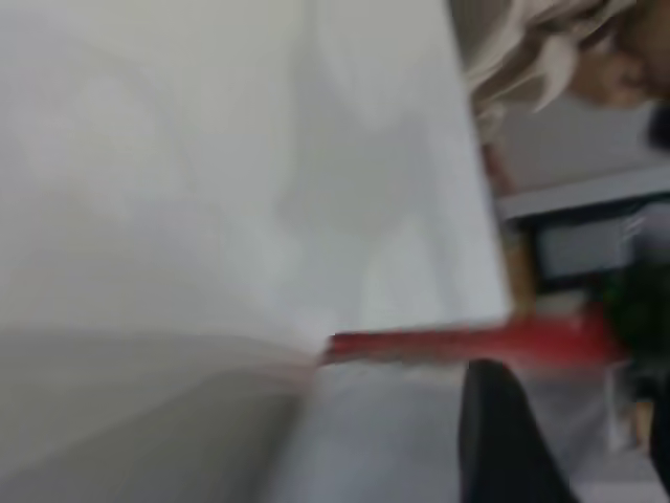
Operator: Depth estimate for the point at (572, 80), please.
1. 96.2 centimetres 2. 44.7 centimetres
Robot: 1
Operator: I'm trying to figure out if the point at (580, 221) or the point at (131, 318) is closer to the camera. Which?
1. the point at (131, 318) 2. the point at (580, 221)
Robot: 1
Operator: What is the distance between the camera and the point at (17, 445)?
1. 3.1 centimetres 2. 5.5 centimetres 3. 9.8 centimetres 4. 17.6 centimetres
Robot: 4
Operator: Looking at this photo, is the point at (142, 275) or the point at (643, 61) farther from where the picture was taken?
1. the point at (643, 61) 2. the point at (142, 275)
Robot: 1
